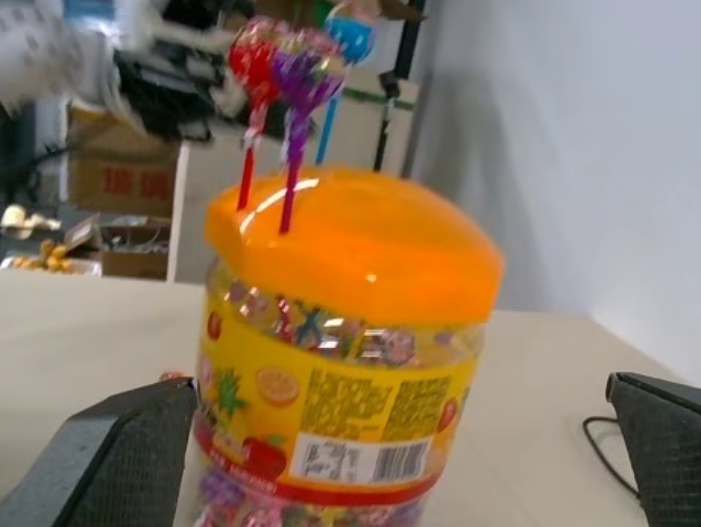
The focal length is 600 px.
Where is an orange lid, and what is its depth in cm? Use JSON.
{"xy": [377, 249], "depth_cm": 24.1}
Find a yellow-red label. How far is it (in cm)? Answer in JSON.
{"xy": [316, 430], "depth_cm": 25.7}
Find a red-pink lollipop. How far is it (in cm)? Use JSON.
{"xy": [255, 44], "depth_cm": 22.1}
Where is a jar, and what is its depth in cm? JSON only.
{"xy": [343, 331], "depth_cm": 24.4}
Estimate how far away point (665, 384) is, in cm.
9.2
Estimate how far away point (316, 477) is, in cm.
26.8
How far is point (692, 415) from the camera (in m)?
0.079
